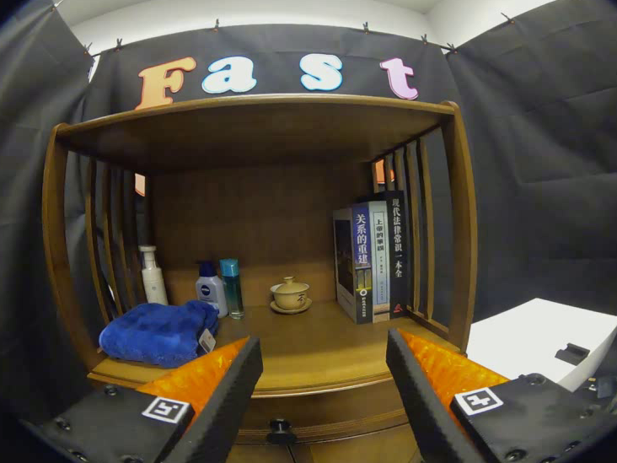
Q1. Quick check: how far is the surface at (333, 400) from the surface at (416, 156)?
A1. Straight line: 477mm.

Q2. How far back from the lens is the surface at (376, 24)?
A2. Maybe 1199mm.

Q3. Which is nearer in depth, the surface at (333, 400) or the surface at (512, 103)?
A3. The surface at (333, 400) is in front.

